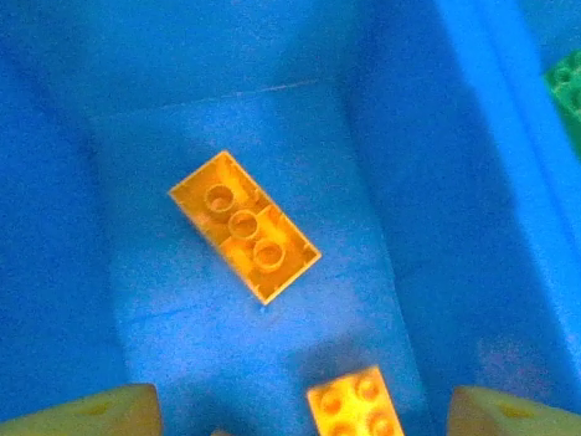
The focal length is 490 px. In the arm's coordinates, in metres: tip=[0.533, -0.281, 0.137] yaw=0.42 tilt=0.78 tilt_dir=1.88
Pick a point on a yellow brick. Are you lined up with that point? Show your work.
Yellow brick: pixel (351, 408)
Spot straight below the gripper: (272, 396)
Gap right in the picture ≈ 0.031 m
Gap up in the picture ≈ -0.003 m
Picture right, in the arm's axes = (cos(yaw), sin(yaw)) = (cos(0.42), sin(0.42)) = (0.913, 0.408)
Picture up, in the arm's axes = (-sin(yaw), cos(yaw)) = (-0.408, 0.913)
Move = gap right × picture right + gap up × picture up = 0.031 × (0.913, 0.408) + (-0.003) × (-0.408, 0.913) = (0.030, 0.010) m
New position = tip + move = (0.533, -0.281) + (0.030, 0.010) = (0.563, -0.271) m
Length of the move = √(0.030² + 0.010²) = 0.032 m
Lined up (within 0.02 m)? 0.032 ≥ 0.02, so no
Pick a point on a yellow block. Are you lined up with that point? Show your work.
Yellow block: pixel (222, 200)
Spot straight below the gripper: (272, 396)
Gap right in the picture ≈ -0.024 m
Gap up in the picture ≈ 0.083 m
Picture right, in the arm's axes = (cos(yaw), sin(yaw)) = (cos(0.42), sin(0.42)) = (0.913, 0.408)
Picture up, in the arm's axes = (-sin(yaw), cos(yaw)) = (-0.408, 0.913)
Move = gap right × picture right + gap up × picture up = -0.024 × (0.913, 0.408) + 0.083 × (-0.408, 0.913) = (-0.056, 0.066) m
New position = tip + move = (0.533, -0.281) + (-0.056, 0.066) = (0.477, -0.215) m
Length of the move = √((-0.056)² + 0.066²) = 0.087 m
Lined up (within 0.02 m)? 0.087 ≥ 0.02, so no
